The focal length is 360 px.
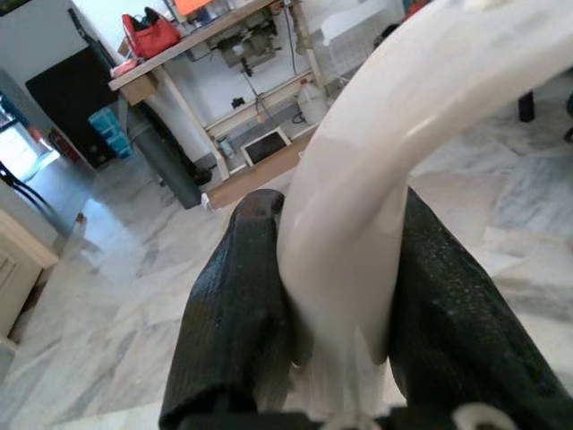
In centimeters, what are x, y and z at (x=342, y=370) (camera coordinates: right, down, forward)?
(1.1, 3.3, 7.3)

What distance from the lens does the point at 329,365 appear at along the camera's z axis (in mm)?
72

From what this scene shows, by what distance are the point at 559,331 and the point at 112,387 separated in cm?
123.6

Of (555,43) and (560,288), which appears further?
(560,288)

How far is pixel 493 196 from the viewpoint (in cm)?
107.6

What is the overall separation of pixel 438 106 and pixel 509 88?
0.59 inches

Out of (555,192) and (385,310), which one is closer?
(385,310)

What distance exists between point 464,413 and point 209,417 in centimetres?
6.3

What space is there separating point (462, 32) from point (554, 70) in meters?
0.02

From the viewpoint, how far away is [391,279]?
69mm

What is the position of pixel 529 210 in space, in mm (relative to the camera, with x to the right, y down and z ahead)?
(658, 5, 983)

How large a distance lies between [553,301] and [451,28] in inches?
36.58

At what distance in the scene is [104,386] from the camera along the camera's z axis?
1171 mm

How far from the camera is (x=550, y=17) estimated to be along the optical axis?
0.244 feet

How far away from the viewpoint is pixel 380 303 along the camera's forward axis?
0.07 metres

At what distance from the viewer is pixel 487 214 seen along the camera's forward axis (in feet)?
3.39

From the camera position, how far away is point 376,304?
0.220 ft

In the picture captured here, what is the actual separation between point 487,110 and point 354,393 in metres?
0.07

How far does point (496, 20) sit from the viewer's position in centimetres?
8.0

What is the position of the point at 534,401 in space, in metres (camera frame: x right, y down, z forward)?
(0.054, 0.042, 0.079)
